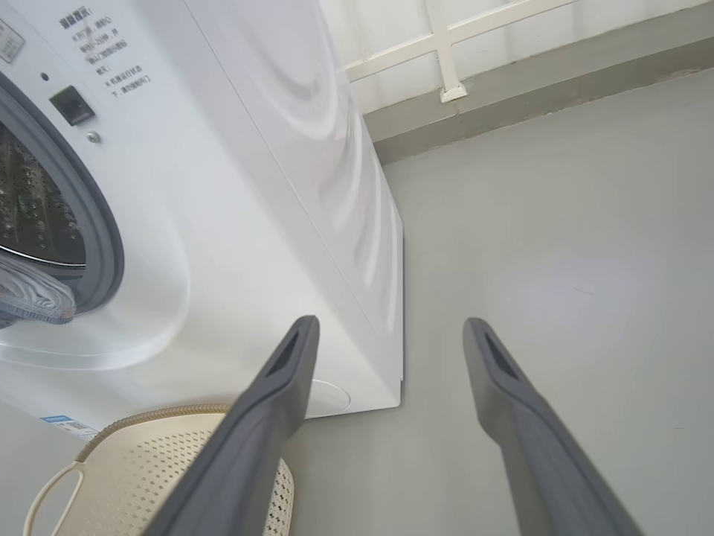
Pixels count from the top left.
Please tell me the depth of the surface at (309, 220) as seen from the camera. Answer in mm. Roughly 328 mm.
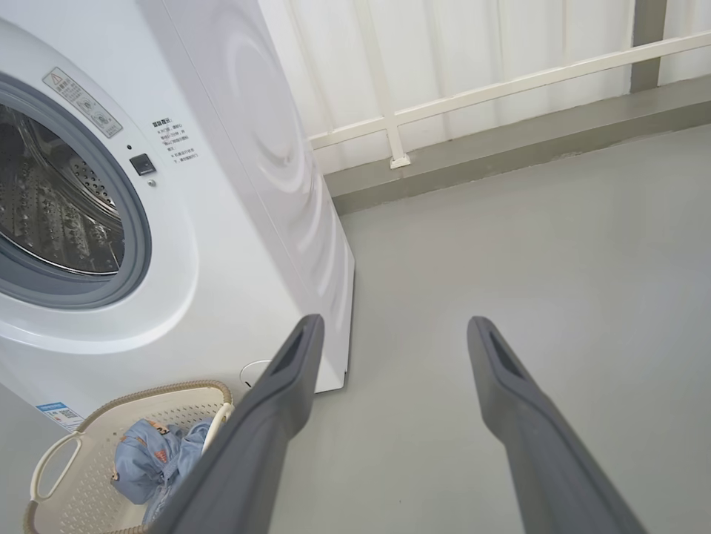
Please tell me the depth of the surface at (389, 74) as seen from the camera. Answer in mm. Roughly 1103 mm.
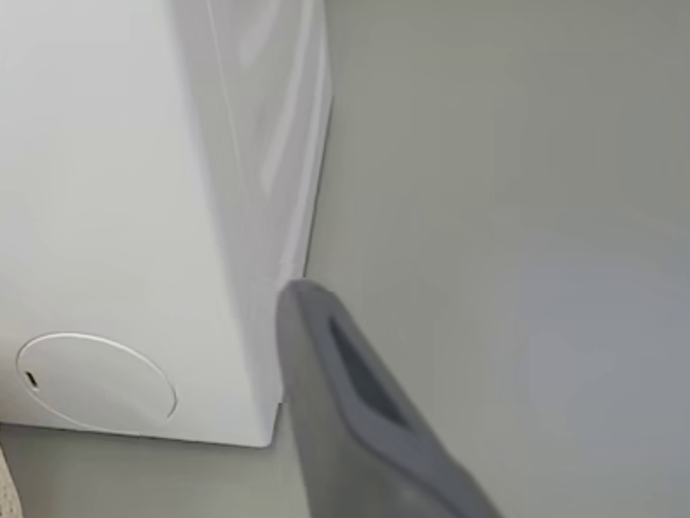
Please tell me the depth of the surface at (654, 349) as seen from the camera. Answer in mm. Roughly 626 mm.
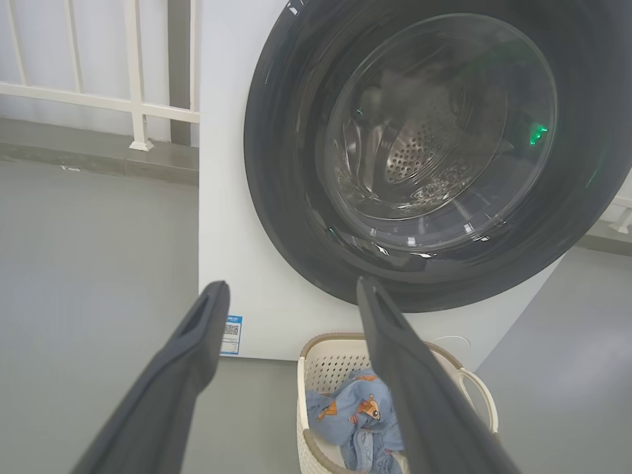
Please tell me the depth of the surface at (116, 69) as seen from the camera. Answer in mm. Roughly 1012 mm.
